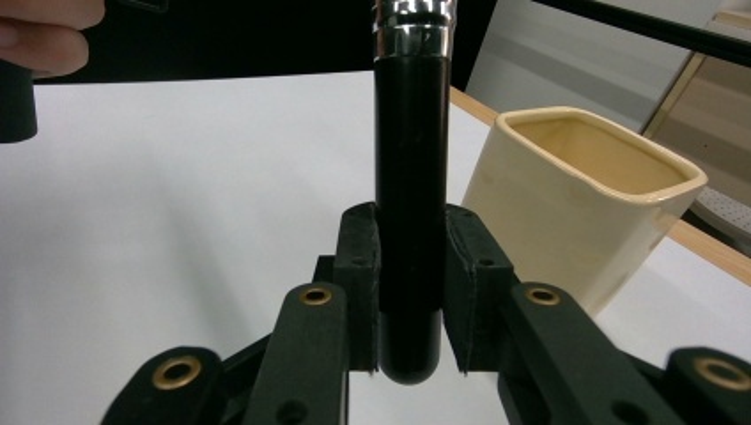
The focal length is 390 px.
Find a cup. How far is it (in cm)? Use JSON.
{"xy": [580, 193], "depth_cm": 15.6}
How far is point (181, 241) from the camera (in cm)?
24.0
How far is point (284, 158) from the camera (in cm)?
33.6
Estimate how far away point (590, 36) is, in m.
1.313
